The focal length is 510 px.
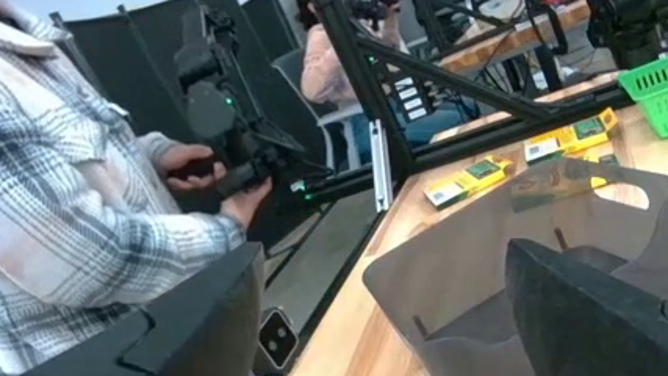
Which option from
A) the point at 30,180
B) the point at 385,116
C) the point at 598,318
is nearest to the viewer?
the point at 598,318

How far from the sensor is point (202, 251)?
24.68 inches

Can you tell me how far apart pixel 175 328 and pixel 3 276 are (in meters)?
0.612

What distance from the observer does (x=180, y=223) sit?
63.8 cm

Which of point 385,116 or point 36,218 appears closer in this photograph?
point 36,218

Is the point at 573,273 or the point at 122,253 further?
the point at 122,253

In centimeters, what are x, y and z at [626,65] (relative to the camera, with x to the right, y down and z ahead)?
(36.6, -15.4, 61.9)

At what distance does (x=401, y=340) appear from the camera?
44.2 cm

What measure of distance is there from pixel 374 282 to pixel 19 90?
0.508 m

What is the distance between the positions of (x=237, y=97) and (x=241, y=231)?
0.595 ft

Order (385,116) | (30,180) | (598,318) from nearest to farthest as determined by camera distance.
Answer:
(598,318), (30,180), (385,116)

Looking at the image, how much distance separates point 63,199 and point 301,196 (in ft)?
1.211

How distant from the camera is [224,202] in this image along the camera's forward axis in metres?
0.723

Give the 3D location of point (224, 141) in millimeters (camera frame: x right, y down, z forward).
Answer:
(-146, -62, 684)

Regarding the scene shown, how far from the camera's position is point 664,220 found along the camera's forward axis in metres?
0.296

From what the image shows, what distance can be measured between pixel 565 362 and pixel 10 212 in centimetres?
57.6

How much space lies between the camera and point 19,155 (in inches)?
20.66

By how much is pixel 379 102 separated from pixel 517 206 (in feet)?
1.260

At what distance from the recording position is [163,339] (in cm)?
6.4

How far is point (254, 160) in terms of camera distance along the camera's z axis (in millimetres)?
684

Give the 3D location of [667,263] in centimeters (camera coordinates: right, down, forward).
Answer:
(20.2, 4.6, 29.9)

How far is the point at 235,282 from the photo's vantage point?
0.083 meters
